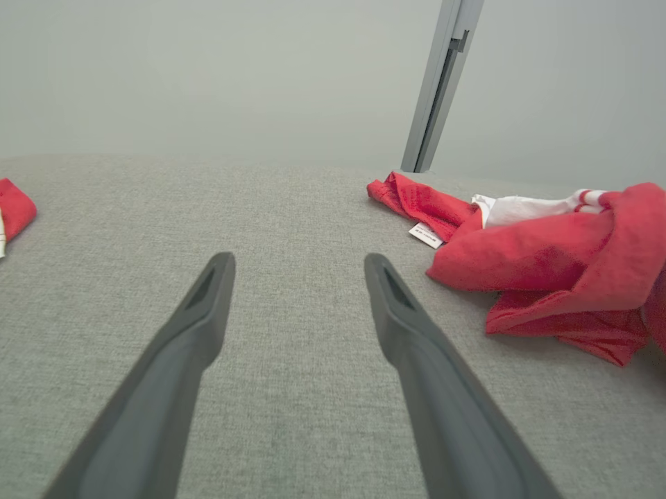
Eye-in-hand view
closer to viewer pixel 205,104 vs the garment at 560,256	The garment at 560,256.
nearest pick (pixel 371,106, pixel 10,357)	Pixel 10,357.
line length the garment at 560,256 to pixel 53,393	259 millimeters.
